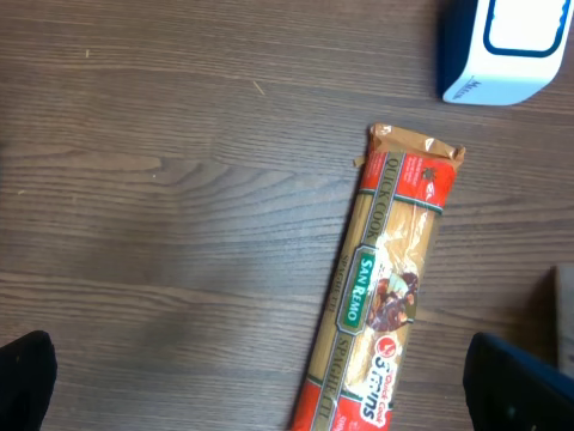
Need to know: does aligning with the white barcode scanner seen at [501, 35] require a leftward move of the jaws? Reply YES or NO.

NO

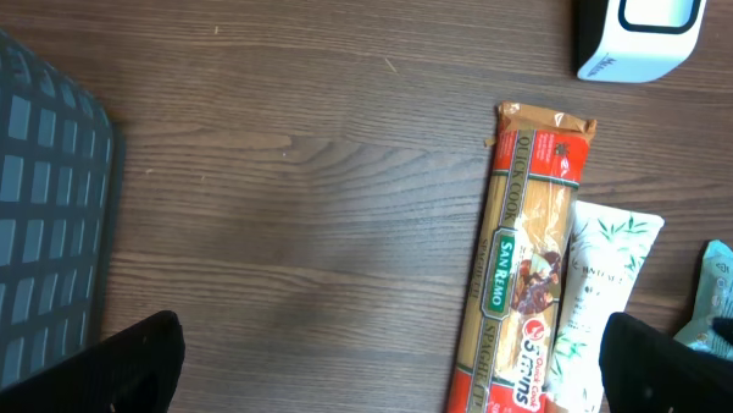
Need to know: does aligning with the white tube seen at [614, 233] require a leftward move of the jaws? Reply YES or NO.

NO

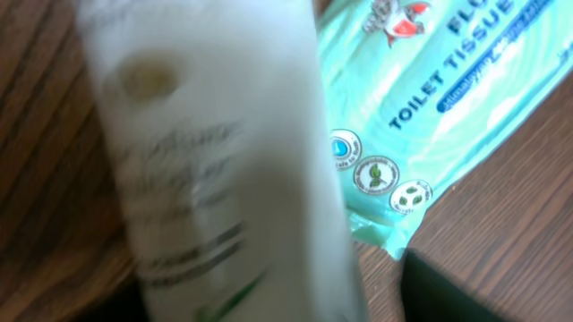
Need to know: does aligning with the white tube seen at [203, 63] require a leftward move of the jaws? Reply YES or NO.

YES

